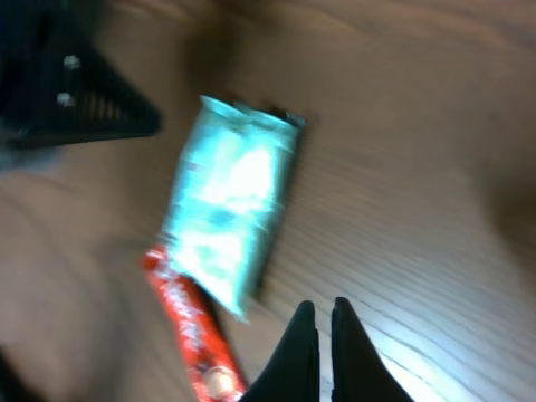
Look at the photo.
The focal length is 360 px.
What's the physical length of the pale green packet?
12.0cm.
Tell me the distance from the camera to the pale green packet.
22.6cm.
